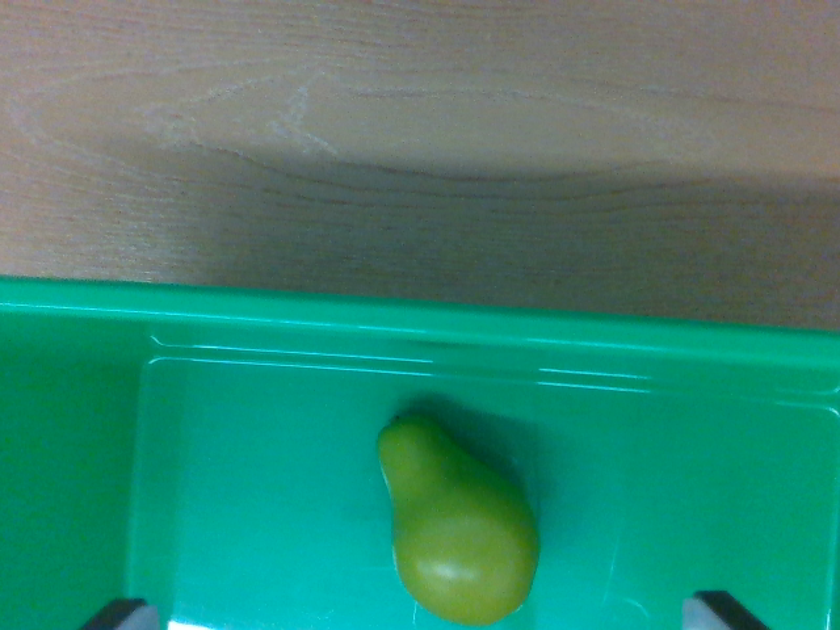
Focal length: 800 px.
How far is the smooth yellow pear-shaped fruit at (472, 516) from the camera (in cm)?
35.9
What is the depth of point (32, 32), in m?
0.406
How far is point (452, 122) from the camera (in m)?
0.398
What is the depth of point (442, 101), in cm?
39.7
